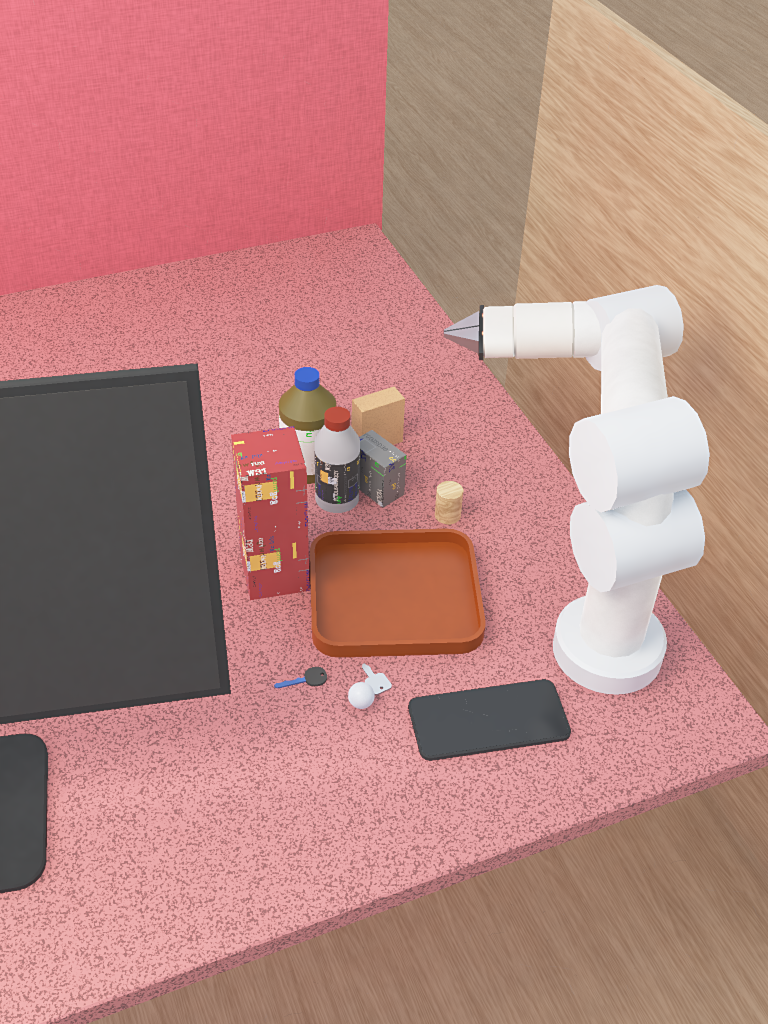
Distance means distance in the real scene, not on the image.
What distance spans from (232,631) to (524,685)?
32.3 centimetres

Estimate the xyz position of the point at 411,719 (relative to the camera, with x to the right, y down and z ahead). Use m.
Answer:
(0.028, 0.213, 1.221)

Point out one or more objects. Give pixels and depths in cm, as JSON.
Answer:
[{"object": "box", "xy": [272, 511], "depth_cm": 125.0}, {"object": "tray", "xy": [395, 593], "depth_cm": 134.8}]

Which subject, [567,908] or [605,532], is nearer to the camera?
[605,532]

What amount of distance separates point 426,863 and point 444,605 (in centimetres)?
32.0

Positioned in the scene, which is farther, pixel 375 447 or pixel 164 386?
pixel 375 447

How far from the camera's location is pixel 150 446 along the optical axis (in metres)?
0.853

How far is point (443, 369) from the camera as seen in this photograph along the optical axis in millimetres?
1656

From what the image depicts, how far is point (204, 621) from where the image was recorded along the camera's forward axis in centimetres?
99.3

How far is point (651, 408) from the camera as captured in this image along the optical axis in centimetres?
111.0

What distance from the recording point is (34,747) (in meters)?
1.178

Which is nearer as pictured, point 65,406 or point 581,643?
point 65,406

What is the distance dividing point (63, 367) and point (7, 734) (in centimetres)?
61.0

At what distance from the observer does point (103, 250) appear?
177.3cm

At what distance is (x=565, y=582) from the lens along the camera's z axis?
4.501ft

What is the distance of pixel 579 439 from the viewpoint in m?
1.128

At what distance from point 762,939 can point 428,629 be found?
882mm

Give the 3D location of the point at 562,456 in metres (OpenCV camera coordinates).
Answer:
(0.327, -0.102, 2.175)
